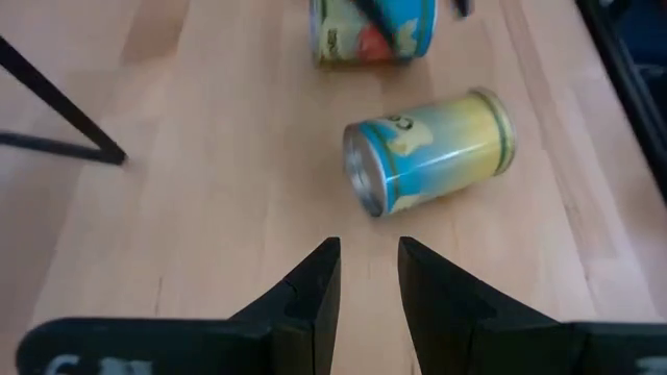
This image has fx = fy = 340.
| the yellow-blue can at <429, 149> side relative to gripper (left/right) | Right. |
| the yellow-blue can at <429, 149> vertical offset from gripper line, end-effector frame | Up by 0.8 cm. |
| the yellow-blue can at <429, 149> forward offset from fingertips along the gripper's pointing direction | 11.2 cm. |
